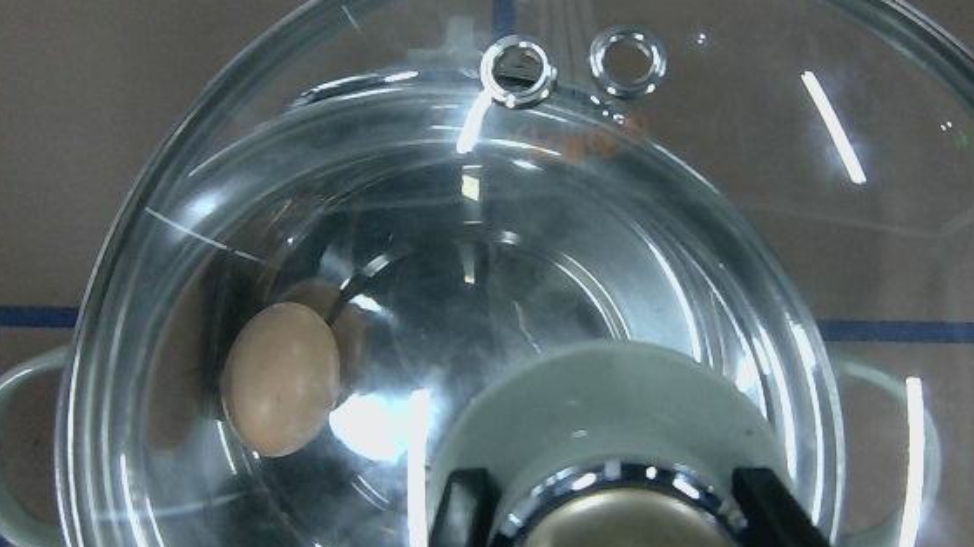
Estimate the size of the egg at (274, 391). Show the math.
Real size ~ 4.4 cm
Opposite edges: (248, 445), (314, 313)
Size in pixels = sqrt((314 - 248)**2 + (445 - 313)**2) = 148 px
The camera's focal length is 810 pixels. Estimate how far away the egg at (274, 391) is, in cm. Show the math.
Depth = focal length * real size / size in pixels = 810 * 4.4 / 148 = 24.1 cm
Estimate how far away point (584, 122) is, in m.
0.245
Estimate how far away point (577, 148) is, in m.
0.251
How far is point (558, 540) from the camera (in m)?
0.129
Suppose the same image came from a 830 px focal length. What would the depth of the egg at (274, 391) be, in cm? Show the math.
Depth = focal length * real size / size in pixels = 830 * 4.4 / 148 = 24.7 cm
